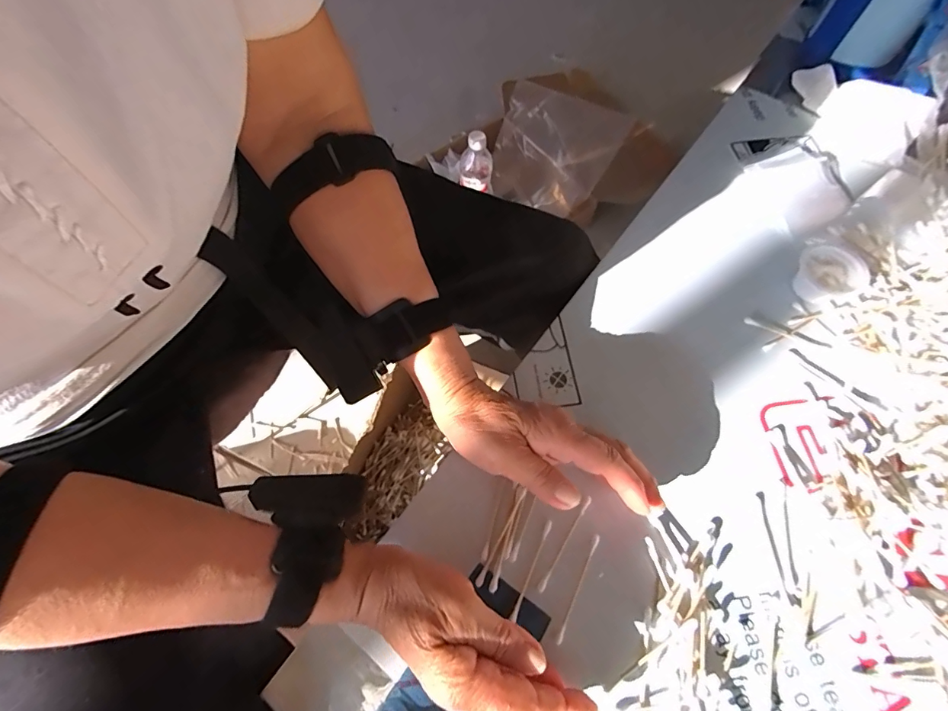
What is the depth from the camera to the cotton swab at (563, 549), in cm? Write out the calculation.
Edge pixels: (590, 497), (538, 592)
Physical size parallel to the image plane ≈ 7.7 cm
Apparent size = √((590 - 538)² + (592 - 497)²) = 108 px
Focal length ≈ 450 px
Distance from the camera = focal length · physical size / apparent size = 450 · 7.7 / 108 = 32.1 cm
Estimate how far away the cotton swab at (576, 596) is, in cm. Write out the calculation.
Edge pixels: (598, 534), (557, 646)
Physical size parallel to the image plane ≈ 8.1 cm
Apparent size = √((598 - 557)² + (646 - 534)²) = 119 px
Distance from the camera = focal length · physical size / apparent size = 450 · 8.1 / 119 = 30.6 cm
